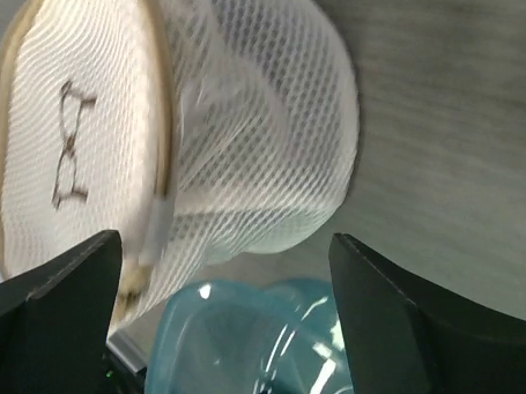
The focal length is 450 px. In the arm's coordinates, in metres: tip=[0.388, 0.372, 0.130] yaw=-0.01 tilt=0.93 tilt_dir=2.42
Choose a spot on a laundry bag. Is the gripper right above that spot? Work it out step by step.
Laundry bag: pixel (175, 105)
Spot straight below the gripper: (387, 173)
Offset right in the picture ≈ -0.020 m
Offset up in the picture ≈ 0.042 m
Picture right, in the arm's axes = (cos(yaw), sin(yaw)) = (cos(-0.01), sin(-0.01)) = (1.000, -0.010)
Picture up, in the arm's axes = (-sin(yaw), cos(yaw)) = (0.010, 1.000)
Move = offset right * picture right + offset up * picture up = -0.020 * (1.000, -0.010) + 0.042 * (0.010, 1.000) = (-0.020, 0.042) m
New position = tip + move = (0.388, 0.372) + (-0.020, 0.042) = (0.368, 0.414) m
Distance to move = sqrt((-0.020)^2 + 0.042^2) = 0.047 m
Lined up (within 0.02 m)? 0.047 >= 0.02, so no
